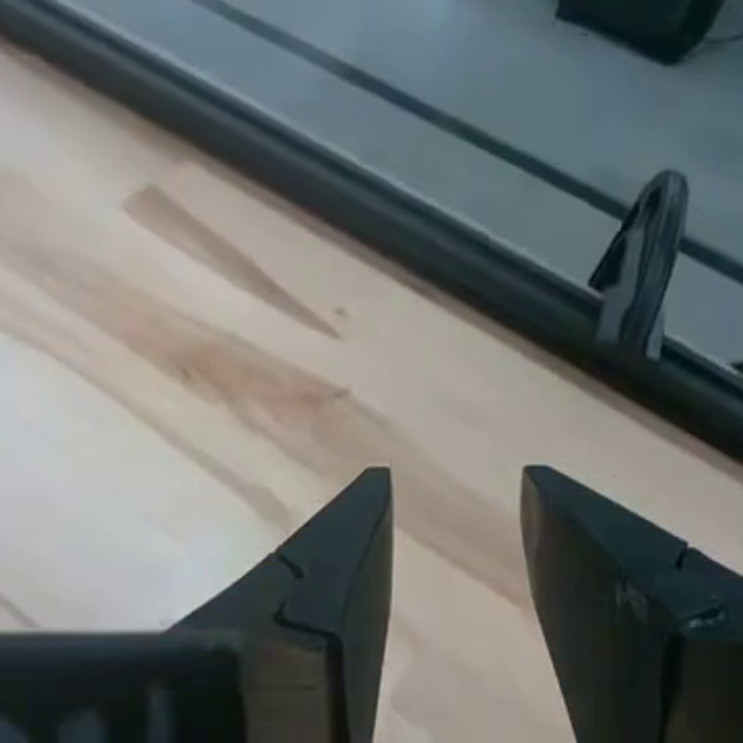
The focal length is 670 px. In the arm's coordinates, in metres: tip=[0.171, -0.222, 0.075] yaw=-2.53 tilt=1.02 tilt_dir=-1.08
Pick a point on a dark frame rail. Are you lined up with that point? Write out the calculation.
Dark frame rail: at (411, 228)
Going straight down, the gripper lands at: (362, 645)
Error right in the picture ≈ 0.012 m
Error up in the picture ≈ 0.159 m
Picture right, in the arm's axes = (cos(yaw), sin(yaw)) = (cos(-2.53), sin(-2.53)) = (-0.819, -0.574)
Picture up, in the arm's axes = (-sin(yaw), cos(yaw)) = (0.574, -0.819)
Move = error right × picture right + error up × picture up = 0.012 × (-0.819, -0.574) + 0.159 × (0.574, -0.819) = (0.081, -0.137) m
New position = tip + move = (0.171, -0.222) + (0.081, -0.137) = (0.252, -0.359) m
Distance to move = √(0.081² + (-0.137)²) = 0.159 m
Lined up (within 0.02 m)? 0.159 ≥ 0.02, so no
